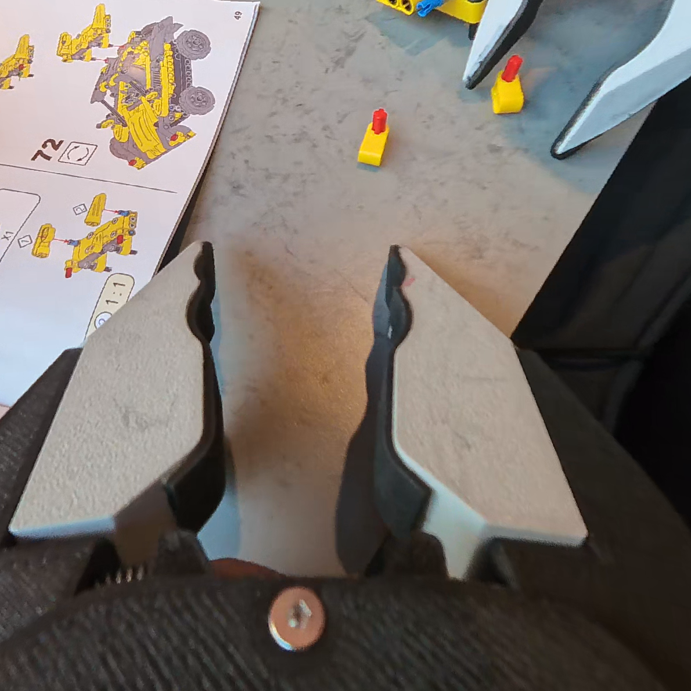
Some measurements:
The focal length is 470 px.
[request] Give the 3D distance separating the spot at 303,101 and the spot at 313,373. [centimetres] Use a full sentence.
[reply] The spot at 303,101 and the spot at 313,373 are 10.7 cm apart.
[request] Report the depth value at the spot at 313,373. [centimetres] Use a full sentence.
[reply] From the viewpoint of this photo, the spot at 313,373 is 14.8 cm away.
[request] Tell me the distance between the camera and the spot at 379,152. [centimetres] Use a full sentence.
[reply] Along the camera's viewing axis, the spot at 379,152 is 15.8 cm out.
[request] Which has more distance from the camera: the spot at 574,413 or the spot at 421,30? Use a full sentence.
[reply] Comparing the spot at 574,413 and the spot at 421,30, the more distant object is the spot at 421,30.
[request] distance from camera to the spot at 498,168 (centimetres)? Use a full sentence.
[reply] The estimated depth of the spot at 498,168 from the camera is 16.6 cm.
[request] distance between the spot at 498,168 and the spot at 574,413 (centimetres)? Use a full sentence.
[reply] The direct distance between the spot at 498,168 and the spot at 574,413 works out to 11.2 cm.
[request] What's the distance to the spot at 263,160 from the camera position (centimetres)? Use a full sentence.
[reply] Looking through the camera, the spot at 263,160 is about 16.6 cm away.
